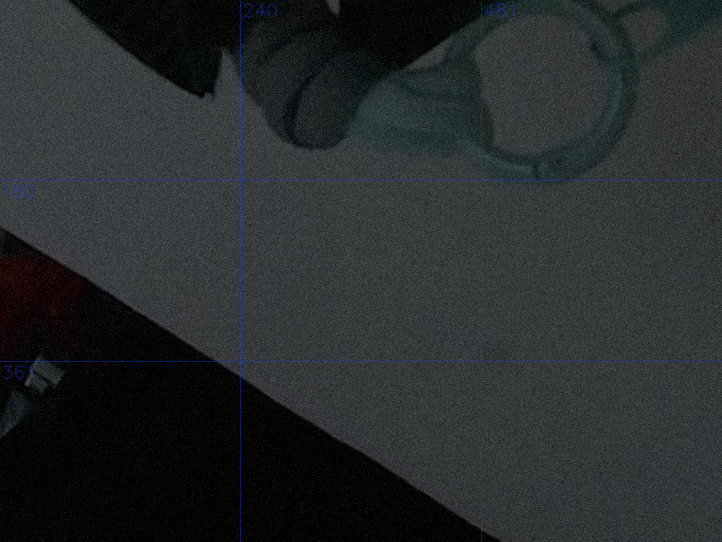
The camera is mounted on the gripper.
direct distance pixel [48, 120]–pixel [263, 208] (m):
0.113
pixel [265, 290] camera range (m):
0.402
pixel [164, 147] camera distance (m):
0.377
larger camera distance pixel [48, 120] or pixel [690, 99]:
pixel [48, 120]
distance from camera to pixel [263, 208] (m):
0.378
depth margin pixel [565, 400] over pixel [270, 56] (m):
0.262
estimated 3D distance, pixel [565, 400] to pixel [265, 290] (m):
0.138
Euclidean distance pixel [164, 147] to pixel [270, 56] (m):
0.269
